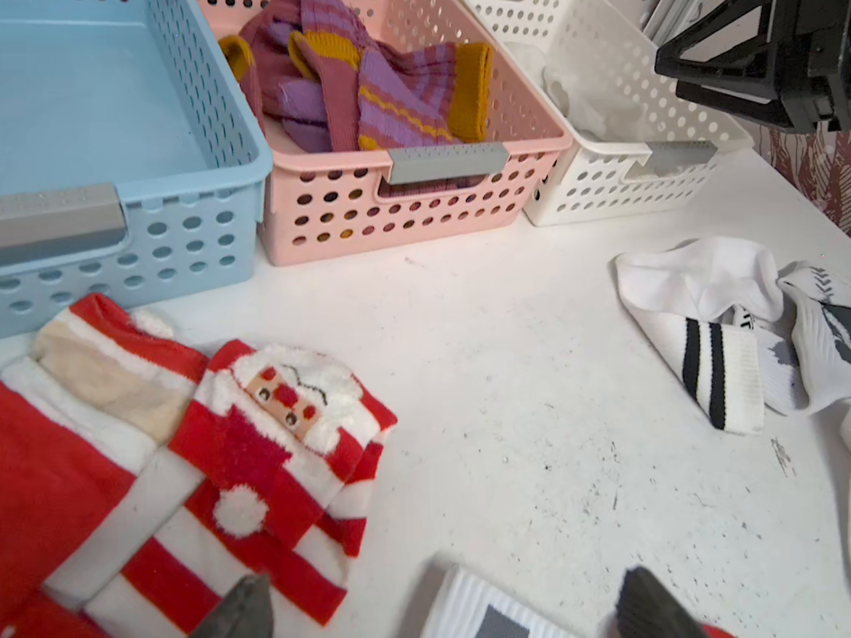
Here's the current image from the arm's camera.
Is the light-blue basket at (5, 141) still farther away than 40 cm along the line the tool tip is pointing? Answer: no
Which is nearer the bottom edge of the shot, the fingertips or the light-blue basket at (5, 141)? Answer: the fingertips
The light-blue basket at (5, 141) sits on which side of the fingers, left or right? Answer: left
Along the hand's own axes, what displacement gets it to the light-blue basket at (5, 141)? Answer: 25.8 cm to the left, 4.3 cm up, 24.1 cm forward
